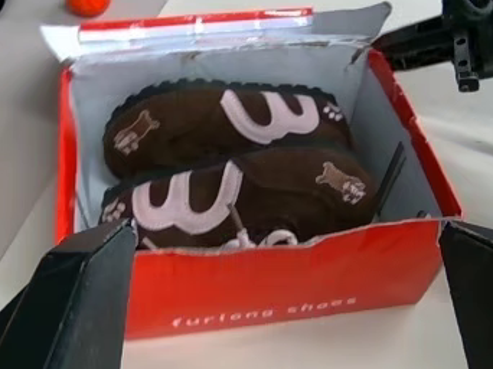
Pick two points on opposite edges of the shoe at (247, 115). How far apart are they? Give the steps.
Physical size: about 15.1 cm
Edges: (104, 136), (337, 103)
Apparent size = sqrt((337 - 104)^2 + (136 - 103)^2) = 235 px
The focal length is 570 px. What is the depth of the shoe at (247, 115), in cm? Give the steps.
Distance from the camera = focal length * physical size / apparent size = 570 * 15.1 / 235 = 36.6 cm
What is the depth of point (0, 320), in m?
0.068
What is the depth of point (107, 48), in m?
0.376
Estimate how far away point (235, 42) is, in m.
0.384
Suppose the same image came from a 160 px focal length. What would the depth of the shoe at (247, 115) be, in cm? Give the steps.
Distance from the camera = focal length * physical size / apparent size = 160 * 15.1 / 235 = 10.3 cm
